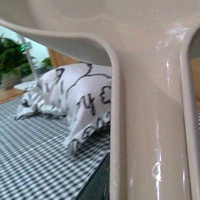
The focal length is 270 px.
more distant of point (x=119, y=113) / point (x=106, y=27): point (x=106, y=27)
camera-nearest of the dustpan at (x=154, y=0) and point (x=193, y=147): point (x=193, y=147)
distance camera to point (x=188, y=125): 8.0 cm
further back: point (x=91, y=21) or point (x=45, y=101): point (x=45, y=101)
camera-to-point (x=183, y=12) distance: 15.9 cm
